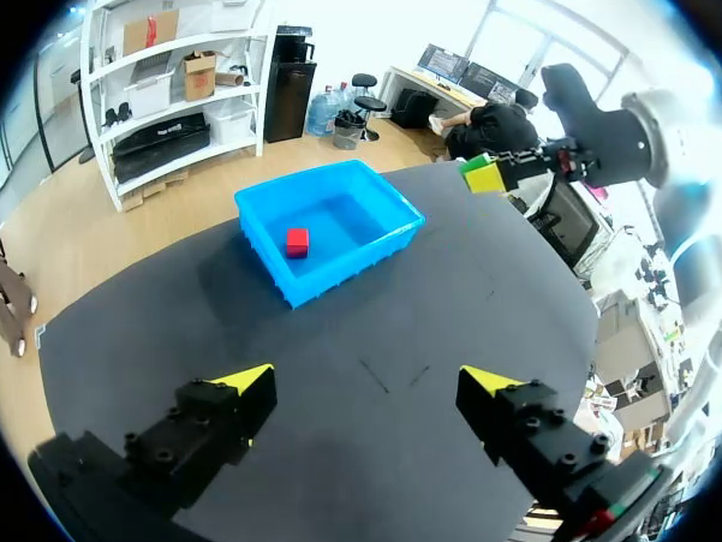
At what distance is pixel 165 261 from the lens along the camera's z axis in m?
0.290

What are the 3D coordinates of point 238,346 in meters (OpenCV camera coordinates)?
(-0.143, 0.087, 0.260)

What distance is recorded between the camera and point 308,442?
218 millimetres

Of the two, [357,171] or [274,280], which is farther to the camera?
[357,171]

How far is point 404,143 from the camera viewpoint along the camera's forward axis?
7.606ft

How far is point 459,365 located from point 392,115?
2.966m

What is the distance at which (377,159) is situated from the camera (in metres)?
1.984

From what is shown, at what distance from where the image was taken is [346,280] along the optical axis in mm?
353

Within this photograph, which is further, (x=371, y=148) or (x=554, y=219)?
(x=371, y=148)

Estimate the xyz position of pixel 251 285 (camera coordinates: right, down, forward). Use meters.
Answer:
(-0.143, 0.018, 0.310)

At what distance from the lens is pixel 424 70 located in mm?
2101

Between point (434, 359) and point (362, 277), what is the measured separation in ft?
0.508

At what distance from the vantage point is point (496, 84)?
1766 mm

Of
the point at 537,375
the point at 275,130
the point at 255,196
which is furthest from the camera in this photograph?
the point at 275,130

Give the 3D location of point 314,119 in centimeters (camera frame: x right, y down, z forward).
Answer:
(-40.3, -129.2, 185.6)

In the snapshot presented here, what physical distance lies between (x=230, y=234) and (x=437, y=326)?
33.9 cm

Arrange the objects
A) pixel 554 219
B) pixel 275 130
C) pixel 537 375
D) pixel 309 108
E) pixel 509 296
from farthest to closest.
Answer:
pixel 309 108
pixel 275 130
pixel 554 219
pixel 509 296
pixel 537 375

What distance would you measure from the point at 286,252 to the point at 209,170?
61.84 inches

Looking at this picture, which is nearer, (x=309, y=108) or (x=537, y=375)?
(x=537, y=375)

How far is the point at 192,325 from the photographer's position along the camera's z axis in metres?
0.255

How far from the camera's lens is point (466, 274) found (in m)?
0.427

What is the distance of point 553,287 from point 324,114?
2.041m

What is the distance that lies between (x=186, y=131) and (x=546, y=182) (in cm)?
329.0
